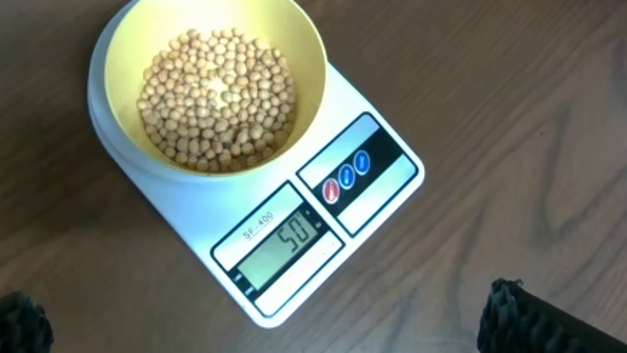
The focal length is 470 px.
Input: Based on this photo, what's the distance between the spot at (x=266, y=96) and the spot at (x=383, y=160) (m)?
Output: about 0.09 m
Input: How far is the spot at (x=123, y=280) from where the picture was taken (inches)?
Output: about 11 in
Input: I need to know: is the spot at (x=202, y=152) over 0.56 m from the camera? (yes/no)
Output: no
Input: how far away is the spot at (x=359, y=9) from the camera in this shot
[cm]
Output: about 37 cm
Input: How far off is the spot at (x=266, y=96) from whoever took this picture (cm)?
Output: about 28 cm
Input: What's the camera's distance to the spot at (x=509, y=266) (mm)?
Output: about 335 mm
